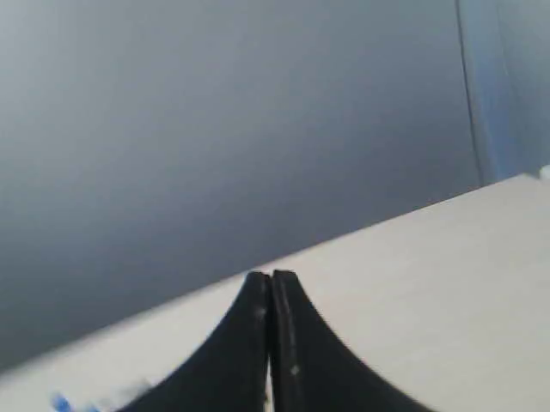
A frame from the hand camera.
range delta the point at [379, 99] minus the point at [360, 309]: 359 millimeters.
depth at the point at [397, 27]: 814 millimeters.
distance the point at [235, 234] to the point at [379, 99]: 412 millimeters.
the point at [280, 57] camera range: 816 millimeters.
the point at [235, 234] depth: 915 millimeters.
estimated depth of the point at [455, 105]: 856 millimeters.
